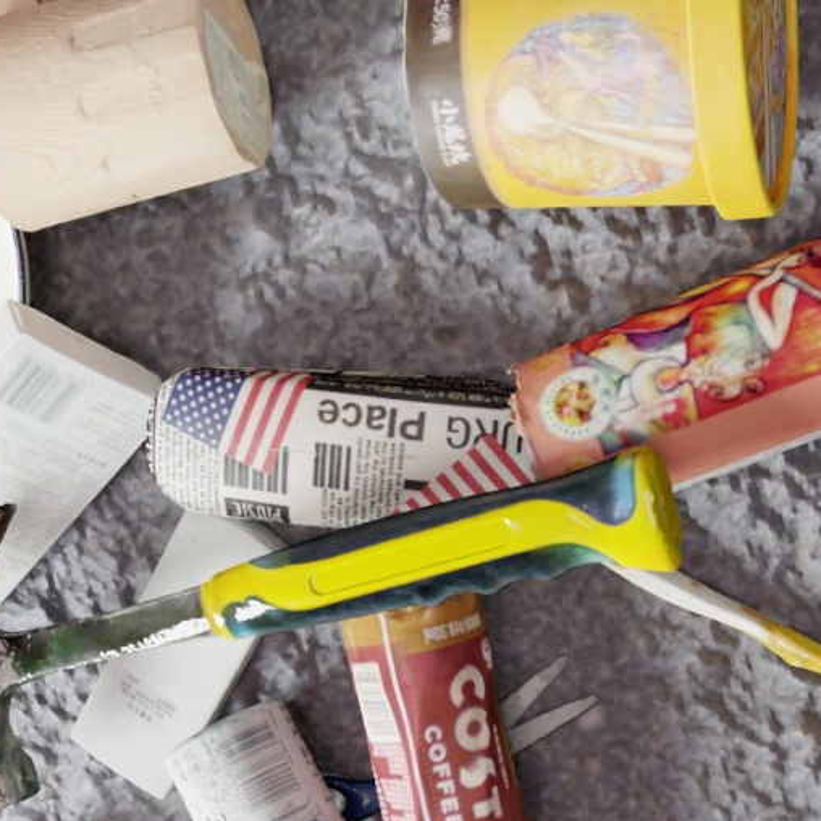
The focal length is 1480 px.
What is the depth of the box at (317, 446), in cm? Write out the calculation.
Opposite edges: (147, 444), (531, 456)
Actual span parallel to the image plane ≈ 15.8 cm
Span in pixels = √((531 - 147)² + (456 - 444)²) = 384 px
Distance = focal length × actual span / span in pixels = 1480 × 15.8 / 384 = 60.9 cm
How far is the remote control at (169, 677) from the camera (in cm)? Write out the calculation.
Opposite edges: (254, 523), (116, 774)
Actual span parallel to the image plane ≈ 12.8 cm
Span in pixels = √((254 - 116)² + (774 - 523)²) = 286 px
Distance = focal length × actual span / span in pixels = 1480 × 12.8 / 286 = 66.2 cm
